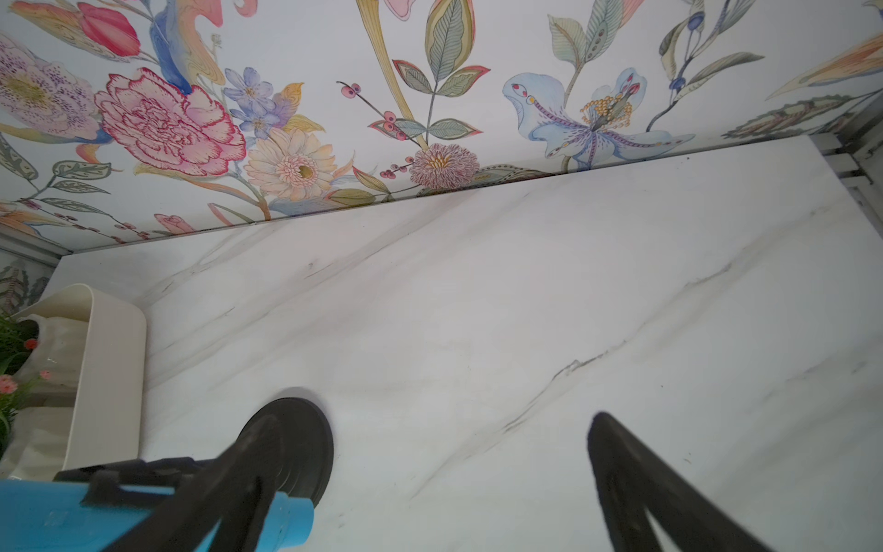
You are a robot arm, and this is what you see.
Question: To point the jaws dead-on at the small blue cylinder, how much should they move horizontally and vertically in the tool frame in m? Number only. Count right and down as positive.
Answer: [-0.156, 0.064]

